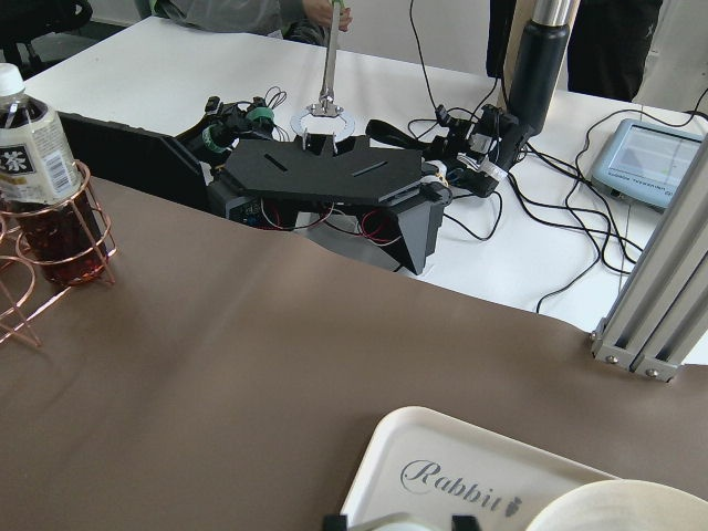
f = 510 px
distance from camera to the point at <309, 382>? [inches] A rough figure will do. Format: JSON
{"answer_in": 17}
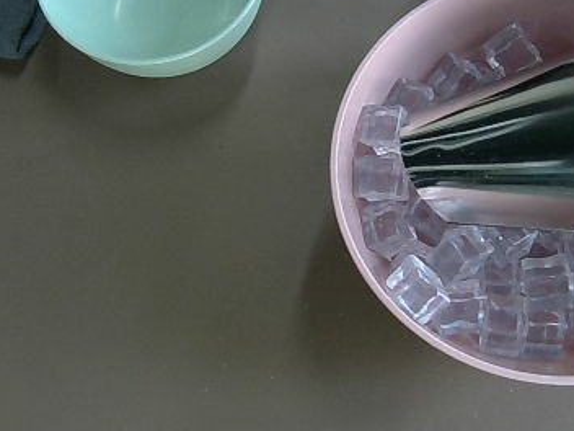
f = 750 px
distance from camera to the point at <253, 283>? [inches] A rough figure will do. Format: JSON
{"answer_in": 17}
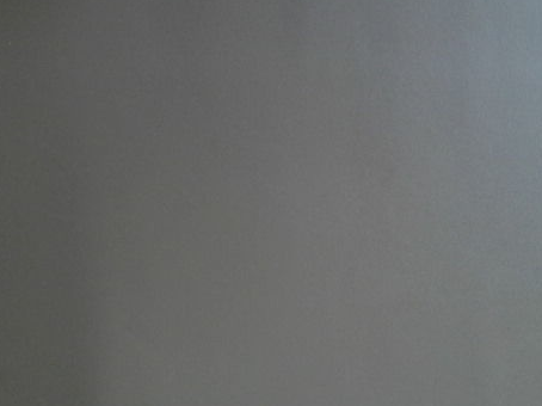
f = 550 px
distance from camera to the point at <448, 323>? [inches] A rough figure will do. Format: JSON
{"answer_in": 15}
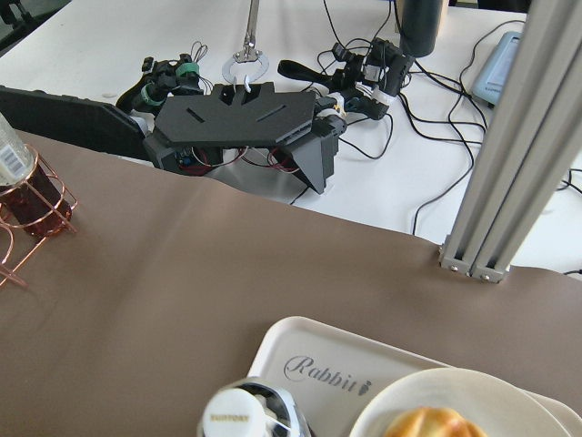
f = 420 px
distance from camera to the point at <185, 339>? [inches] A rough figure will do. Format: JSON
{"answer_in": 18}
